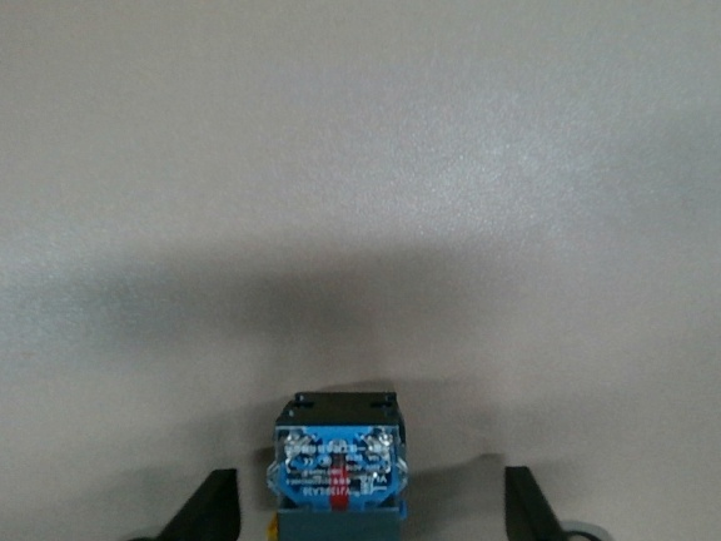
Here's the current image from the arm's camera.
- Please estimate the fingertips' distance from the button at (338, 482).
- 3.8 centimetres in a straight line.
